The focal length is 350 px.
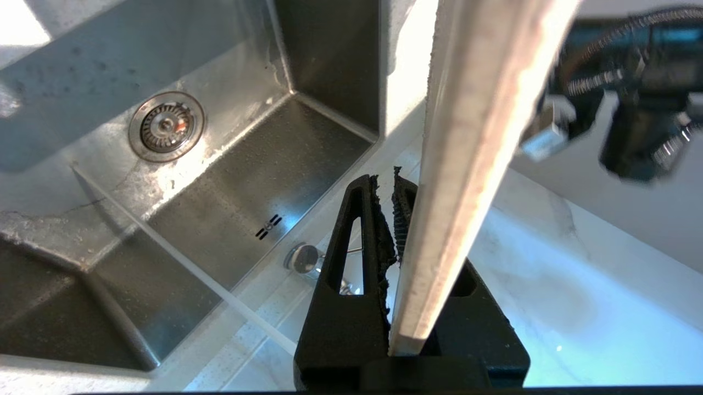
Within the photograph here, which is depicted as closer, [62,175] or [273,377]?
[62,175]

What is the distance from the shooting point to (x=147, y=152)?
52.1 centimetres

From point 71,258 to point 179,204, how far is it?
0.535 ft

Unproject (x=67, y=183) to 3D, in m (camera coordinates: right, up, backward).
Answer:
(-0.367, 0.019, -0.450)

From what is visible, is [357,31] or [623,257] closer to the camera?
[357,31]

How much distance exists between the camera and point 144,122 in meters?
0.491

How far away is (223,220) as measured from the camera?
1.893 ft

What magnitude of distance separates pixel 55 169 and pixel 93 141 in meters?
0.053

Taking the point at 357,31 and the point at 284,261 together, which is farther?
the point at 284,261

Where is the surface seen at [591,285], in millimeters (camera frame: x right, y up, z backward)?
(410, -150, -603)

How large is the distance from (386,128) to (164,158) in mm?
367

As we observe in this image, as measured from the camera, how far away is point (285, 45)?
23.81 inches

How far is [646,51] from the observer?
273mm

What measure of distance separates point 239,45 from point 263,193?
0.237 metres

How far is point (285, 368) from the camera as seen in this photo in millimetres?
547

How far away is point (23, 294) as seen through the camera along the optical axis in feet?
1.261

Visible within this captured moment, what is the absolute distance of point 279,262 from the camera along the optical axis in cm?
56.3
